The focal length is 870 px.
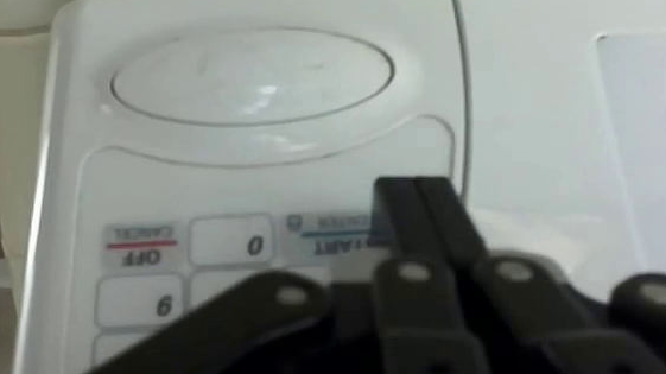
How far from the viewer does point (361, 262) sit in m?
0.18

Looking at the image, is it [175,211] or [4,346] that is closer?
[175,211]

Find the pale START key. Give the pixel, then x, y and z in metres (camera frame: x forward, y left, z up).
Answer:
(328,233), at (0.180, 0.001, -0.009)

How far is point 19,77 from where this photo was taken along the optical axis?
0.26 meters

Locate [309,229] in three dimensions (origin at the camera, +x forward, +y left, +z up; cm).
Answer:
(18.1, 0.5, -0.9)

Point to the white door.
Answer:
(531,67)

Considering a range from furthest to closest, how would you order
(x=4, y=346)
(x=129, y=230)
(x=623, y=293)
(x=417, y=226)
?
1. (x=4, y=346)
2. (x=129, y=230)
3. (x=417, y=226)
4. (x=623, y=293)

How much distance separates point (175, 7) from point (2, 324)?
2.43 meters

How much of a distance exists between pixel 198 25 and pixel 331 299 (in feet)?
0.33

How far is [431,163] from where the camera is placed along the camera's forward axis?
0.619 ft

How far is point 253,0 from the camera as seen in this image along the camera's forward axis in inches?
8.20

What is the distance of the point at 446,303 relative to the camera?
0.399 ft

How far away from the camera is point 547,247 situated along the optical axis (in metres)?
0.18

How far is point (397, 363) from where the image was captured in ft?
0.33

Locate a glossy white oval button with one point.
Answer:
(251, 76)

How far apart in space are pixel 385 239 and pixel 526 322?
0.130 feet

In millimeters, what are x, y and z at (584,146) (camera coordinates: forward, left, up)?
(193, -54, 9)

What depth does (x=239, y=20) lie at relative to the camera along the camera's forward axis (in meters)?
0.20

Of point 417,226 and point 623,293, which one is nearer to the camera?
point 623,293
